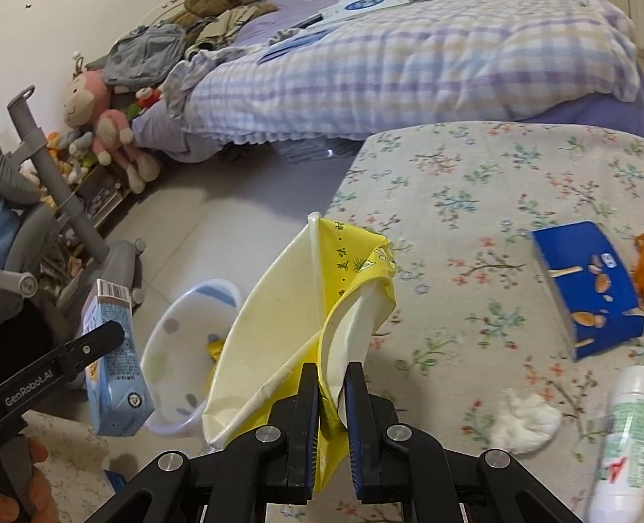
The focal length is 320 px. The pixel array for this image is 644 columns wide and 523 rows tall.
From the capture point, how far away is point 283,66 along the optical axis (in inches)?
22.49

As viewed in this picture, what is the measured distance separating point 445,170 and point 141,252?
1.16 metres

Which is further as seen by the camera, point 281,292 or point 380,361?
point 380,361

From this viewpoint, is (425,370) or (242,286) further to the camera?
(242,286)

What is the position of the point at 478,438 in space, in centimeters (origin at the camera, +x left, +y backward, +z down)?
(-9.6, -15.6, 10.7)

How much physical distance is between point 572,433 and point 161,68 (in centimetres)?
161.4

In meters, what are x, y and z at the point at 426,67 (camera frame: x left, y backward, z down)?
(-0.151, -0.395, -0.295)

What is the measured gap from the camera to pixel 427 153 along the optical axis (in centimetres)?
33.9

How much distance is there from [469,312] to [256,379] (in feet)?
0.53

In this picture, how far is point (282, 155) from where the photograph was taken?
3.436ft

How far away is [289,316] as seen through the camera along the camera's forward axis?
13.3cm

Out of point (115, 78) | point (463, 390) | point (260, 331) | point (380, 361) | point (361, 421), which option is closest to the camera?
point (361, 421)

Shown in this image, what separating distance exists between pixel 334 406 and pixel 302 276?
0.06 metres

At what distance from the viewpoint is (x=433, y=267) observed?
0.810 ft

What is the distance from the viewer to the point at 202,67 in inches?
30.46

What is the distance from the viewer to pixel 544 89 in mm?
277

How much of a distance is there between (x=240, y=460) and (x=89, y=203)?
5.767 ft

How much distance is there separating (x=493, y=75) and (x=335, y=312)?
38.5 centimetres

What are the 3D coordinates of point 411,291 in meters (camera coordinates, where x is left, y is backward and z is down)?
(-0.070, -0.241, 0.023)

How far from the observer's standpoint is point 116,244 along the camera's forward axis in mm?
1008

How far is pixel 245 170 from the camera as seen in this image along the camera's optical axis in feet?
3.84

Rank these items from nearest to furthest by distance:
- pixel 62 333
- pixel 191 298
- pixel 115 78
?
1. pixel 191 298
2. pixel 62 333
3. pixel 115 78
